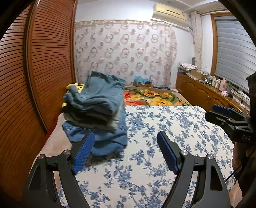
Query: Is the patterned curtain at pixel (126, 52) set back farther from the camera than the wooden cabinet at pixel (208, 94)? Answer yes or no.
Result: yes
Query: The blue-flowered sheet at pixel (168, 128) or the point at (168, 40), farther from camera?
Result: The point at (168, 40) is deeper.
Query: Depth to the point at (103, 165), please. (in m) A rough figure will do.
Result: Approximately 0.23 m.
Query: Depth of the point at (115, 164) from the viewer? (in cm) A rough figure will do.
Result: The point at (115, 164) sits about 24 cm away.
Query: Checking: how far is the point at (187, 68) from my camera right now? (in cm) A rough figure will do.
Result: The point at (187, 68) sits about 175 cm away.
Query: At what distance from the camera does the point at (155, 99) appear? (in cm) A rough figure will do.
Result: Around 126 cm.
